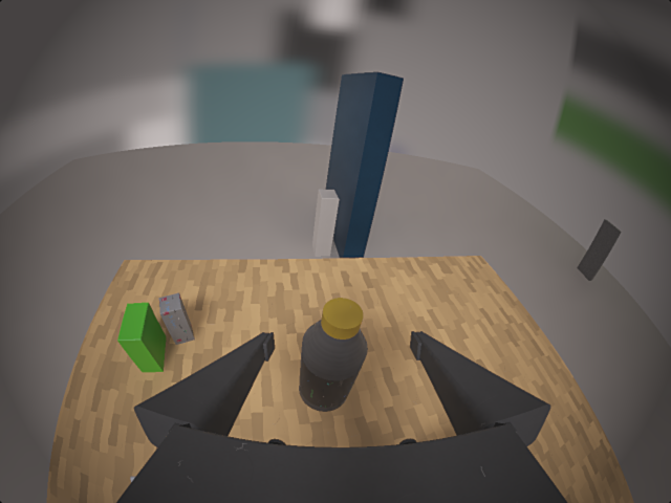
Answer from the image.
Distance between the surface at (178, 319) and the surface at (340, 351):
19.6 cm
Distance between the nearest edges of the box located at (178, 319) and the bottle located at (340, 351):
14.4 cm
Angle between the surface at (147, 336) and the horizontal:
89°
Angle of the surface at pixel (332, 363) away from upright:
29°
